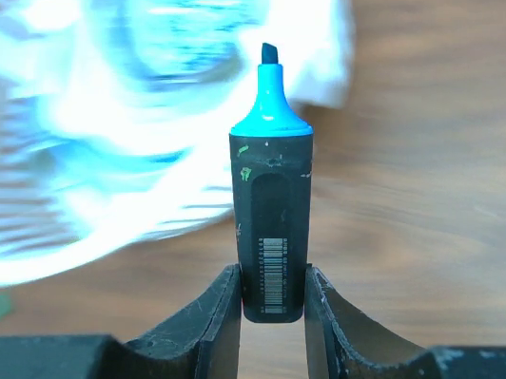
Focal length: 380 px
Prompt: Does the black marker have a width larger than 1 centimetre? True or false?
Response: true

Prompt: How far is the black marker near (271, 233) away from the barcode near (274, 271) in cm? Number only.
Response: 1.5

Prompt: I'd like the distance from the camera to the black marker. Measure in cm. Number only.
Response: 13.1

Prompt: Report the longest visible dimension of the black marker. Measure in cm. Number only.
Response: 9.8

Prompt: What depth would a depth sensor at the camera report for the barcode in cm? Number only.
Response: 13.7

